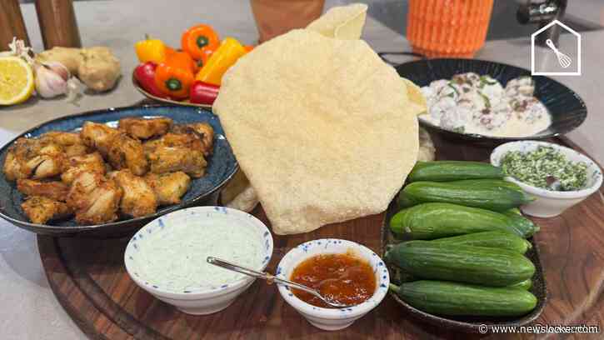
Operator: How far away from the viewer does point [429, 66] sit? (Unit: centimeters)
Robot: About 99 cm from the camera.
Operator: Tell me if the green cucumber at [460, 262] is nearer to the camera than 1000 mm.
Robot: yes
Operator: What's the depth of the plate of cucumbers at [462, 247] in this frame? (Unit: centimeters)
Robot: Approximately 60 cm.
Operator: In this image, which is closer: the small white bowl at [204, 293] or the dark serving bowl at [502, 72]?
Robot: The small white bowl, I think.
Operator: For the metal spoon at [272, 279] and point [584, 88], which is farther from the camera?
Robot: Point [584, 88], I'd say.
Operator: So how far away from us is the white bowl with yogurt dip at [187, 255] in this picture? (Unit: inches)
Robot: About 24 in.
